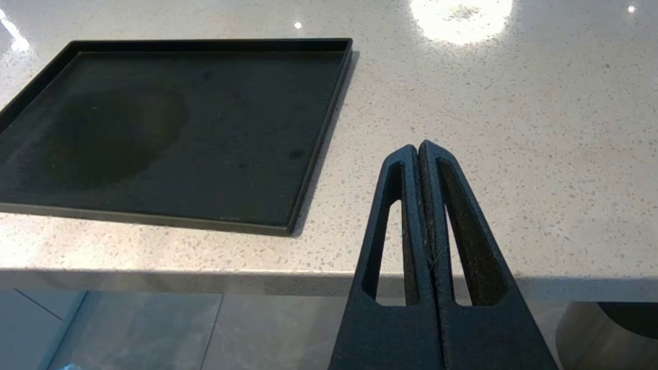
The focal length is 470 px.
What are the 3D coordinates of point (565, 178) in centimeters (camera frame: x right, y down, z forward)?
(18.5, -0.5, 34.4)

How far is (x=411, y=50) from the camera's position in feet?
1.594

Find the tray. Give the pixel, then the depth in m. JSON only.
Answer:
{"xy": [134, 125], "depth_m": 0.481}

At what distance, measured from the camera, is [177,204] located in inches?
15.81

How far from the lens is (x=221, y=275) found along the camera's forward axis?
1.173 ft

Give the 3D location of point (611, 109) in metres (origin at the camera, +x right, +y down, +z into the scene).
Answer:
(0.248, -0.066, 0.379)

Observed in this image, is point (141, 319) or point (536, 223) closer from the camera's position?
point (536, 223)

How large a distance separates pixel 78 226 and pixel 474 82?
1.228ft

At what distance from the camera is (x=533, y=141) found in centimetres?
37.4

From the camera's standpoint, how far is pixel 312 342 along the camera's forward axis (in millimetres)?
1138

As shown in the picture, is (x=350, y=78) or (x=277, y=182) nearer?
(x=277, y=182)

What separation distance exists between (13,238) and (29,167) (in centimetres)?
8.1

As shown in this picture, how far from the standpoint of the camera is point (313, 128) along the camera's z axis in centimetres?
43.0

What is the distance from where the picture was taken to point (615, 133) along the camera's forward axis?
36.1cm

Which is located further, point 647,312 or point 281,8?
point 647,312

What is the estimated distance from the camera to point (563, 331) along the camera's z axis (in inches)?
37.80

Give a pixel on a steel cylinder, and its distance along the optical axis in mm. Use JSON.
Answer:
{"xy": [628, 342], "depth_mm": 762}

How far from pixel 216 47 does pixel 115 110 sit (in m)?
0.125

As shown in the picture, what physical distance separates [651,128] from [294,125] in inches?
12.24
